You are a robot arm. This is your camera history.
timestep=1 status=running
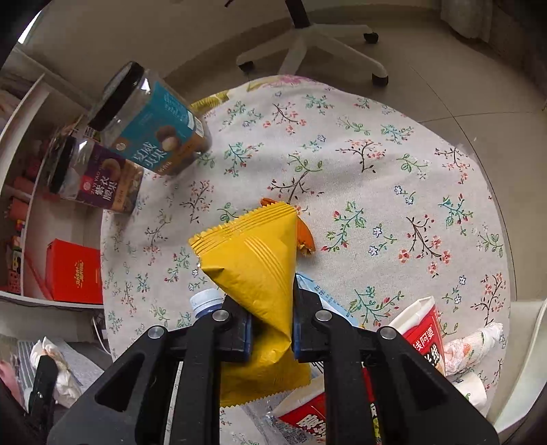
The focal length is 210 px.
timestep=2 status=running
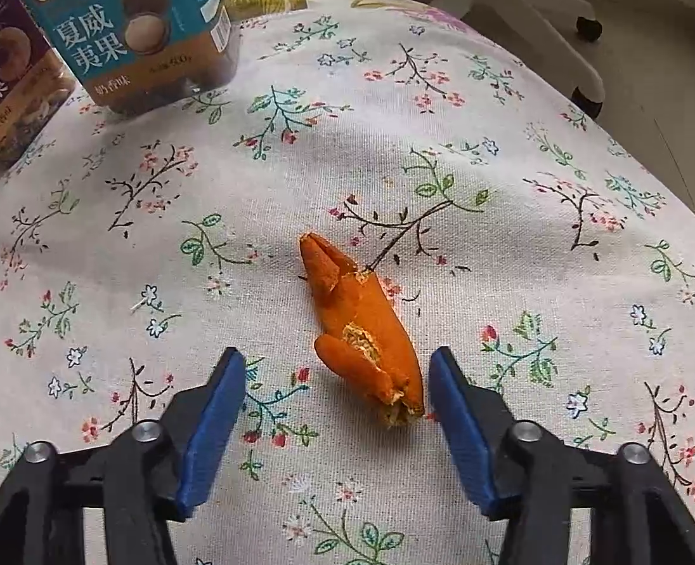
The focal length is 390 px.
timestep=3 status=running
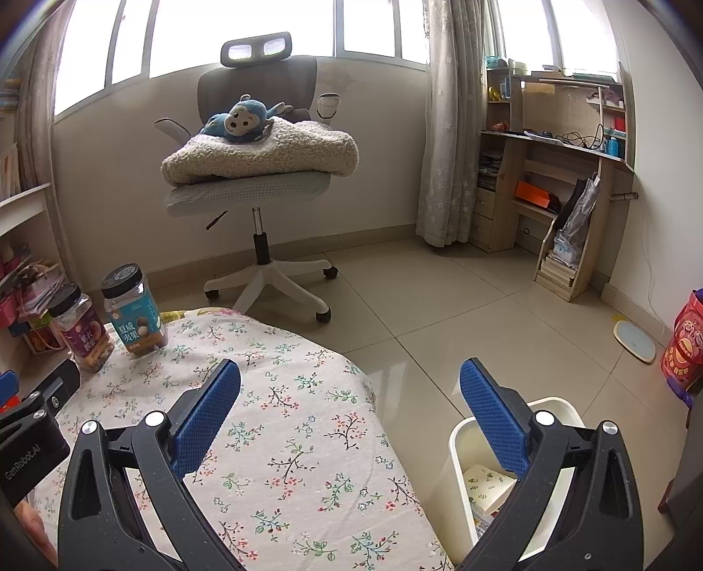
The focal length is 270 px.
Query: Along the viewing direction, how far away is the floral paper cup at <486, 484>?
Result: Its depth is about 354 mm.
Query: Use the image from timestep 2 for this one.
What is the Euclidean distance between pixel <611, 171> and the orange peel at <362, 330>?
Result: ~193 mm
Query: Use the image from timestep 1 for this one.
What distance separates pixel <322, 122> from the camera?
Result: It's roughly 226 mm from the lens.
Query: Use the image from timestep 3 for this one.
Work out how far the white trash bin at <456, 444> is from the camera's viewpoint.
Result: Approximately 292 mm.
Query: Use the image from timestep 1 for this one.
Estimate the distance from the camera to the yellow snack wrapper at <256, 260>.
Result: I'd estimate 85 mm.
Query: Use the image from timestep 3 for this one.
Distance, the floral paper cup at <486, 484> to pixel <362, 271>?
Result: Around 1018 mm, point to point.
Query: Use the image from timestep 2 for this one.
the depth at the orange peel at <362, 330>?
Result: Its depth is about 115 mm.
